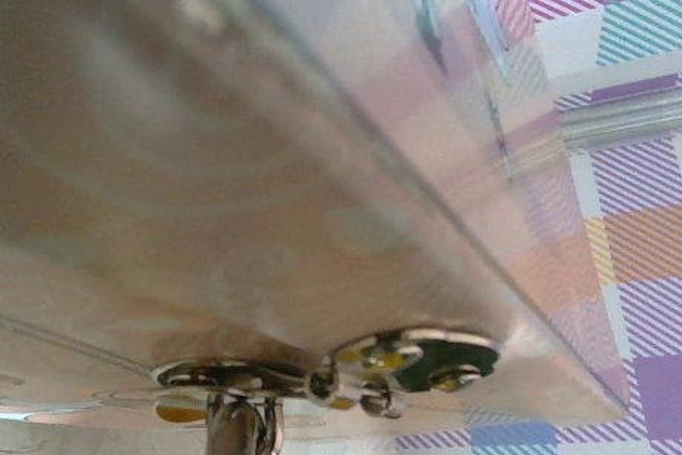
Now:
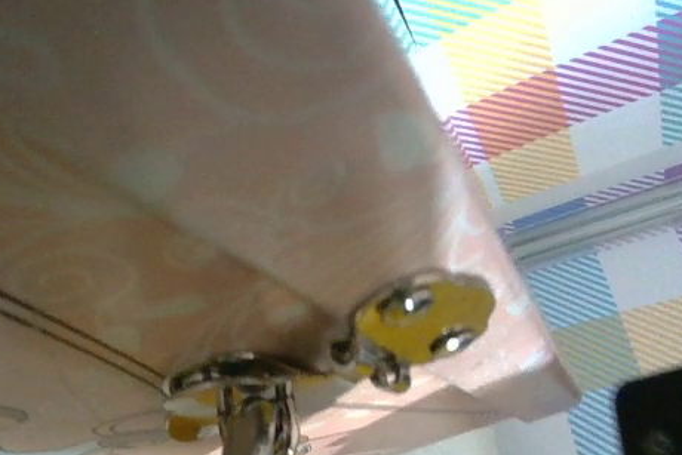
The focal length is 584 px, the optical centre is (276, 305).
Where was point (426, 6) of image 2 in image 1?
out of view
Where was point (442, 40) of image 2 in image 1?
out of view
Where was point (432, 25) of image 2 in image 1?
out of view
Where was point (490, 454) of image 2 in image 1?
hidden
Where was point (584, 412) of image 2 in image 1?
hidden
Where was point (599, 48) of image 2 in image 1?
out of view
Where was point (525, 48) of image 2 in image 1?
out of view
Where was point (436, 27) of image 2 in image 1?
out of view
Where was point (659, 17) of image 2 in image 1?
out of view
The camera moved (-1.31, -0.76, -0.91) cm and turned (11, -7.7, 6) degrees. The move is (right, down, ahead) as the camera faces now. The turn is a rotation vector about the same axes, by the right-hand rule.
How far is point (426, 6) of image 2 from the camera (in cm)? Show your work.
Same point in image 1: out of view, so can't triangulate
Depth ≈ 50.3 cm
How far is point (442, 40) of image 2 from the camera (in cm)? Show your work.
Same point in image 1: out of view, so can't triangulate
Depth ≈ 53.1 cm
